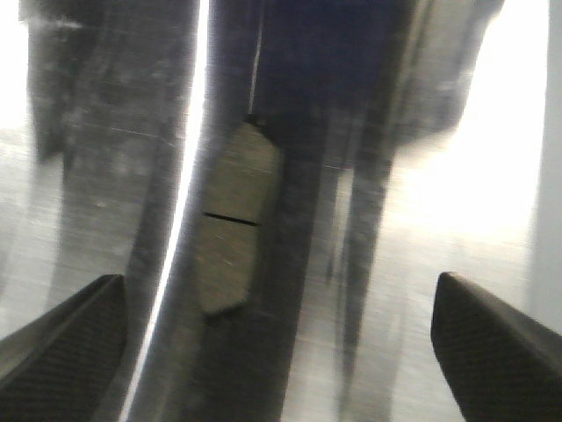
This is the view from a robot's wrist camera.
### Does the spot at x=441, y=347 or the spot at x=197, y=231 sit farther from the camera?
spot at x=197, y=231

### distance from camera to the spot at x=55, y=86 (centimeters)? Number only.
26.7

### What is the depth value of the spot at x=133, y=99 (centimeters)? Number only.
26.3

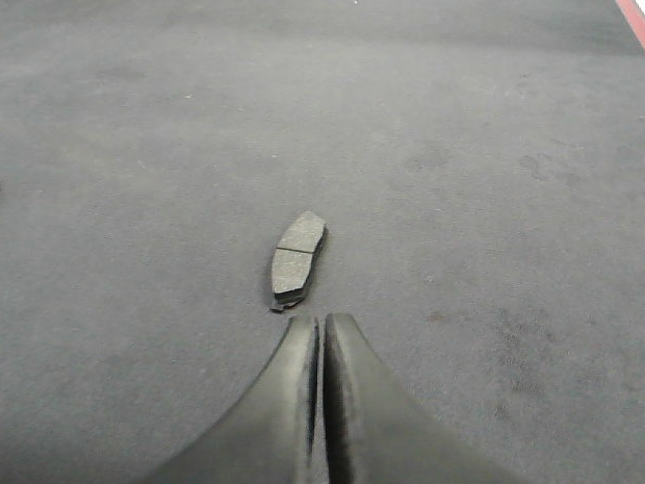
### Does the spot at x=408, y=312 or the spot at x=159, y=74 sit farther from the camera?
spot at x=159, y=74

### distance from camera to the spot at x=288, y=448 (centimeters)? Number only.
6.8

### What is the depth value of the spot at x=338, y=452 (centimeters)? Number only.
9.3

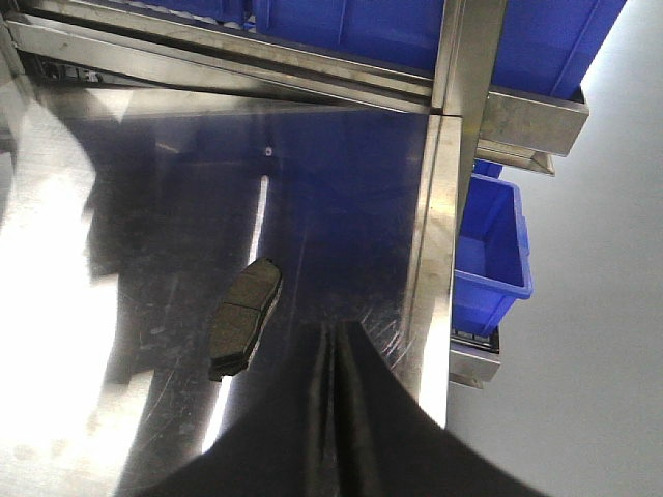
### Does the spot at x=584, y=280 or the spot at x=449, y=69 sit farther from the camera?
spot at x=584, y=280

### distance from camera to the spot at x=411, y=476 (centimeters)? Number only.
6.1

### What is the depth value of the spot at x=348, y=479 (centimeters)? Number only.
8.8

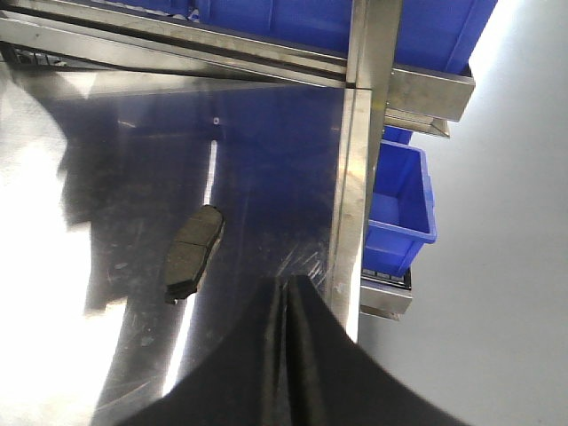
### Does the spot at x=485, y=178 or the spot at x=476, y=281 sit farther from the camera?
spot at x=485, y=178

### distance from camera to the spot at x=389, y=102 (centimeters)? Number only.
72.1

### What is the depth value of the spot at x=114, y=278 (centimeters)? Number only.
39.1

